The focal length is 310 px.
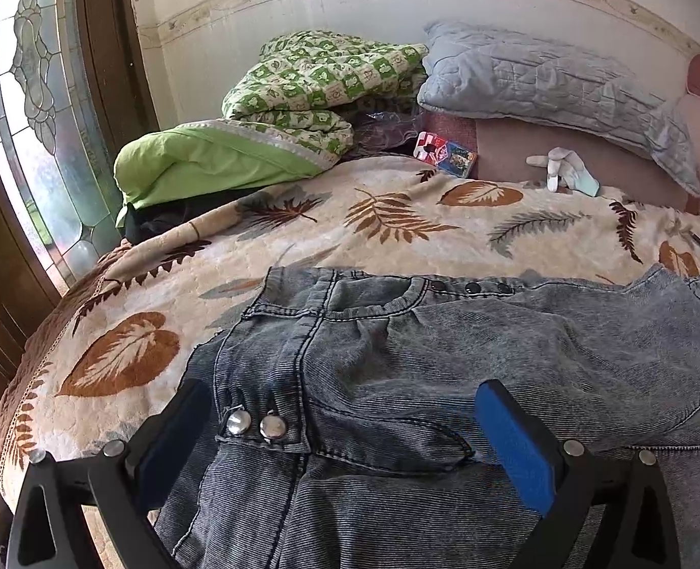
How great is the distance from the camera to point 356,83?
495 mm

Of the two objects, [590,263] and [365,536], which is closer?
[365,536]

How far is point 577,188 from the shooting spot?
479 millimetres

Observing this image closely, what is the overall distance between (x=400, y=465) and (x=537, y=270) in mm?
270

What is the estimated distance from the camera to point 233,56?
0.742 meters

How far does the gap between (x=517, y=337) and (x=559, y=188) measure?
0.474 meters

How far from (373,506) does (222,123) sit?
0.518 metres

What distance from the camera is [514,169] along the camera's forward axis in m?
0.524

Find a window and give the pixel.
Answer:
[33,110]

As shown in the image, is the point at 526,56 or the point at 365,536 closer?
the point at 365,536

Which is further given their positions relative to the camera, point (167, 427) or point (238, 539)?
point (238, 539)

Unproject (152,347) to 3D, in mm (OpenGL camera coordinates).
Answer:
(-193, -60, -256)

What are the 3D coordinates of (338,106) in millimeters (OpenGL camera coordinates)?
(-21, 352, -547)

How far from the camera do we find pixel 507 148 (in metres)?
0.507

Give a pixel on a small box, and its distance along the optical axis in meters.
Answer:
[444, 153], 0.545 meters

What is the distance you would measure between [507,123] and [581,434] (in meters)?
0.550

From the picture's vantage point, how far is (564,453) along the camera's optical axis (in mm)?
61

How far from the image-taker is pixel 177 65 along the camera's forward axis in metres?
0.762

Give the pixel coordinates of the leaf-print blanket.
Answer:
(394, 217)

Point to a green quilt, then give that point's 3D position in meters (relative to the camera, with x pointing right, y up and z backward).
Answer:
(261, 135), at (-0.140, 0.240, -0.448)

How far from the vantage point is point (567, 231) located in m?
0.359
